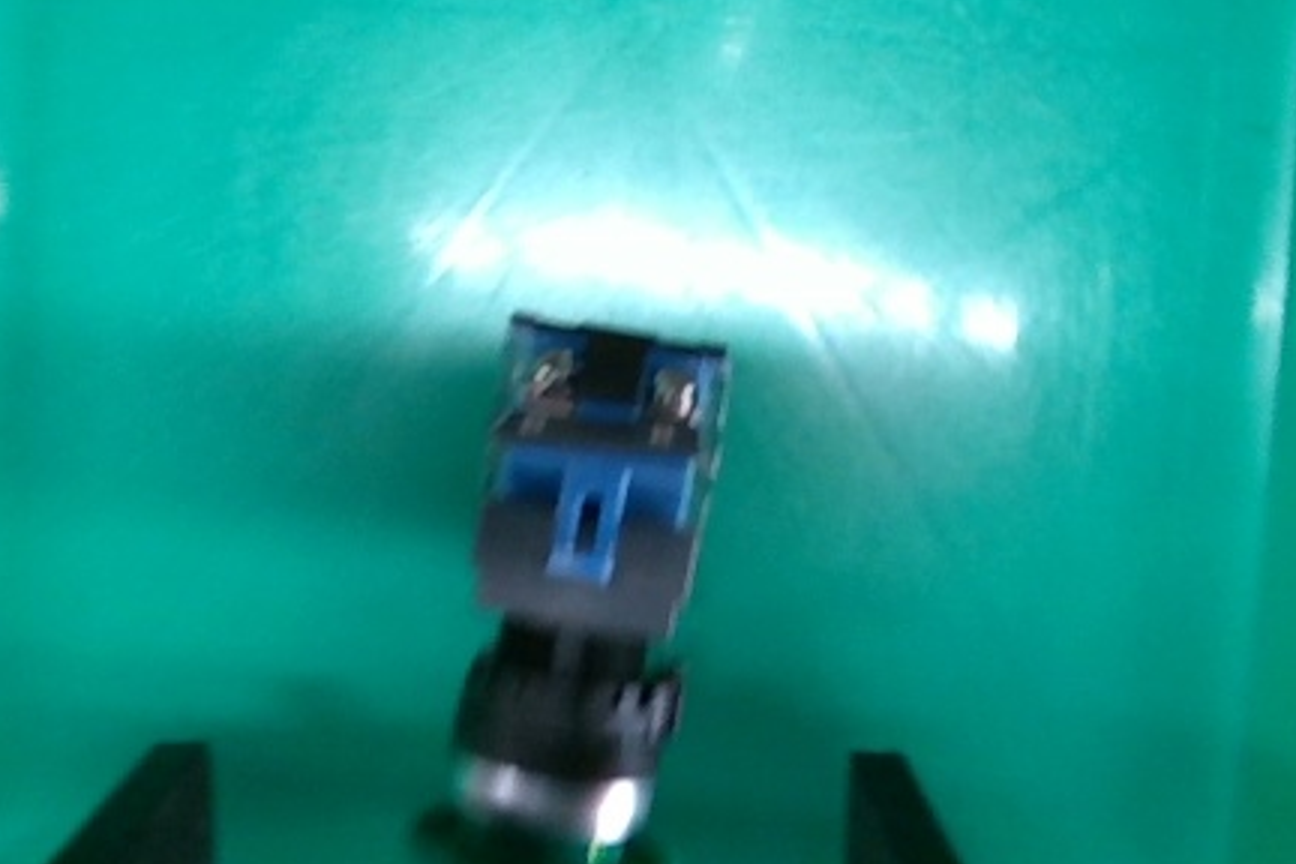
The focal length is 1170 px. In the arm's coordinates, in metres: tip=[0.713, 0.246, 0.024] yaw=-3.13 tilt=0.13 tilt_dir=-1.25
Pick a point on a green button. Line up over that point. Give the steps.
Green button: pixel (595, 601)
Going straight down, the gripper lands at: (540, 787)
Error right in the image ~ 0.009 m
Error up in the image ~ 0.028 m
Image right, in the arm's axes = (cos(yaw), sin(yaw)) = (cos(-3.13), sin(-3.13)) = (-1.000, -0.012)
Image up, in the arm's axes = (-sin(yaw), cos(yaw)) = (0.012, -1.000)
Move = error right * image right + error up * image up = 0.009 * (-1.000, -0.012) + 0.028 * (0.012, -1.000) = (-0.009, -0.028) m
Target = tip + move = (0.713, 0.246) + (-0.009, -0.028) = (0.704, 0.218) m
Length of the move = sqrt((-0.009)**2 + (-0.028)**2) = 0.029 m
Lined up before moving (within 0.02 m)? 0.029 >= 0.02, so no
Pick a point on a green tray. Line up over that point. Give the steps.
Green tray: pixel (190, 94)
Going straight down, the gripper lands at: (540, 787)
Error right in the image ~ -0.058 m
Error up in the image ~ 0.105 m
Image right, in the arm's axes = (cos(yaw), sin(yaw)) = (cos(-3.13), sin(-3.13)) = (-1.000, -0.012)
Image up, in the arm's axes = (-sin(yaw), cos(yaw)) = (0.012, -1.000)
Move = error right * image right + error up * image up = -0.058 * (-1.000, -0.012) + 0.105 * (0.012, -1.000) = (0.059, -0.104) m
Target = tip + move = (0.713, 0.246) + (0.059, -0.104) = (0.772, 0.142) m
Length of the move = sqrt(0.059**2 + (-0.104)**2) = 0.120 m
Lined up before moving (within 0.02 m)? 0.120 >= 0.02, so no
